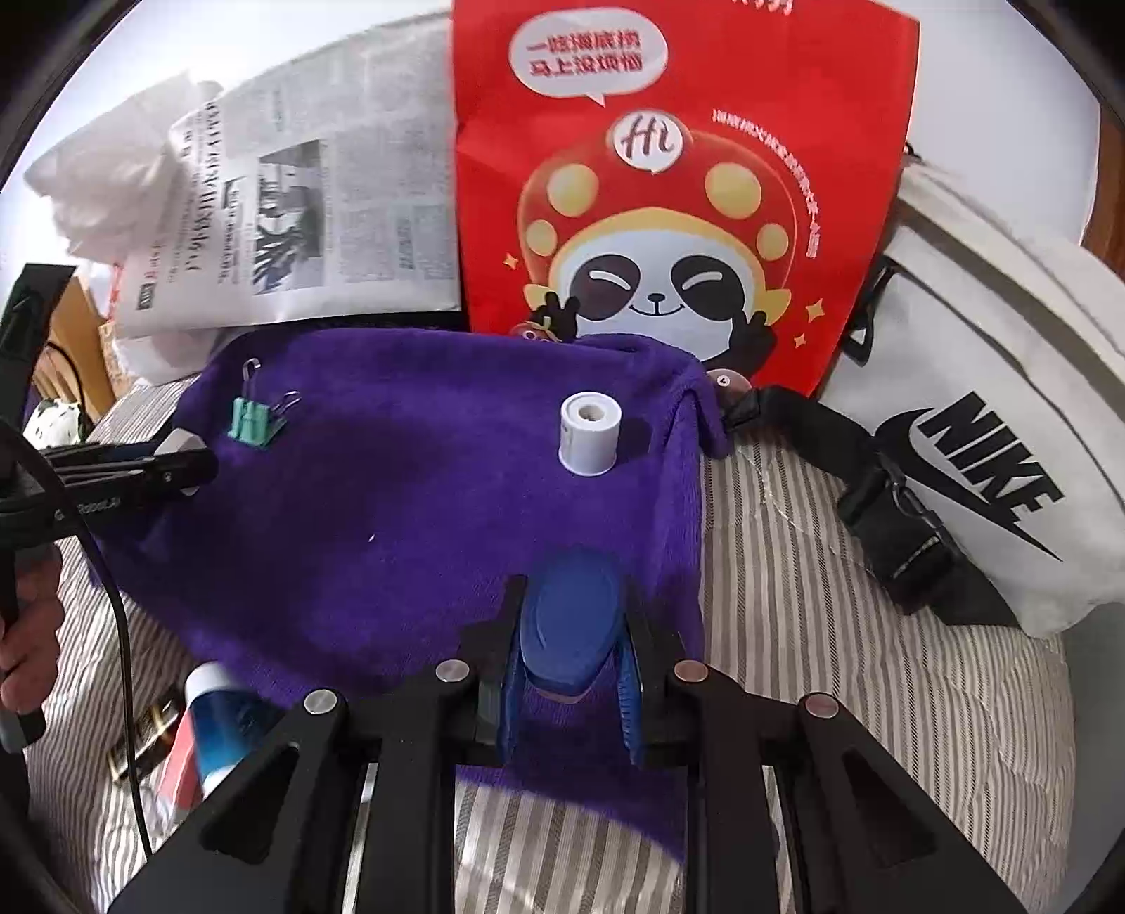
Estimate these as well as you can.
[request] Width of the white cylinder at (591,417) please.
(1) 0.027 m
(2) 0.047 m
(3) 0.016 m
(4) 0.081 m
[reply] 1
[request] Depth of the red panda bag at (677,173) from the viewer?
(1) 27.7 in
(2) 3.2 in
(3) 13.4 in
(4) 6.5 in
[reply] 4
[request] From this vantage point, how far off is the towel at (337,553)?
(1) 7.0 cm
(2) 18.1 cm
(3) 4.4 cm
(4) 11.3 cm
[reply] 2
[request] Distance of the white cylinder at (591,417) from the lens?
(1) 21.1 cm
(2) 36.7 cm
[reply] 1
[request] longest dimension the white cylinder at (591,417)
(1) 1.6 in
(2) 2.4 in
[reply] 1
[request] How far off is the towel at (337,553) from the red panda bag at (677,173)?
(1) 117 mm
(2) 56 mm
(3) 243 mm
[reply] 3
